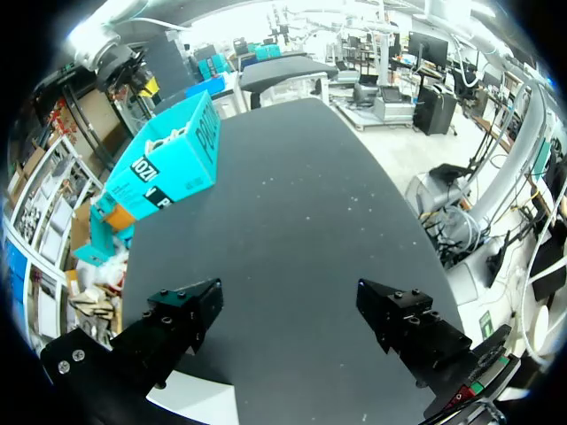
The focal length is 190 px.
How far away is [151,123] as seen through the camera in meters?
0.53

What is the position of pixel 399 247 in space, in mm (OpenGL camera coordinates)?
(185, -50, -274)

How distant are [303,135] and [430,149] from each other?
1.78 m

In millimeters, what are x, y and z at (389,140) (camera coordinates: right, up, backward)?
(1003, 774, -1568)

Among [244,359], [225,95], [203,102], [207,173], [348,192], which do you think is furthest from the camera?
[225,95]

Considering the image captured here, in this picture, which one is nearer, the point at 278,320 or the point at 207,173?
the point at 278,320

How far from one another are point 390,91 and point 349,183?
72.41 inches

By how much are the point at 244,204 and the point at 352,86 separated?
10.882ft

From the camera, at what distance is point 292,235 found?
321mm

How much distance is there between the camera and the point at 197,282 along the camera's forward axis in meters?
0.30

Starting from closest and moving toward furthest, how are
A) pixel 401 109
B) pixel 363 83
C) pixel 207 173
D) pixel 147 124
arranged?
pixel 207 173, pixel 147 124, pixel 401 109, pixel 363 83

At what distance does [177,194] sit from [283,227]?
0.939ft

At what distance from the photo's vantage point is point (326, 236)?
30.9cm

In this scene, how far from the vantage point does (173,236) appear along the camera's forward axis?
0.36 meters

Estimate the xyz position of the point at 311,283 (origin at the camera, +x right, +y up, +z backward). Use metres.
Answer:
(0.034, -0.100, -0.270)

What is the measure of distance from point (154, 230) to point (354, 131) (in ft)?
6.25

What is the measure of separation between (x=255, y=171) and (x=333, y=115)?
13.39 inches

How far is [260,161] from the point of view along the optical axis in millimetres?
449

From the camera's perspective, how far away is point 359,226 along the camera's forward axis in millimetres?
308

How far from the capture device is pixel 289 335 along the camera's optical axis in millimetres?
231

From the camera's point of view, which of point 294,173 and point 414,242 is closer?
point 414,242

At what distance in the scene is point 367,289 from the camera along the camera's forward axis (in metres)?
0.09

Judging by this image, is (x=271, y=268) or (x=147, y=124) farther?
(x=147, y=124)
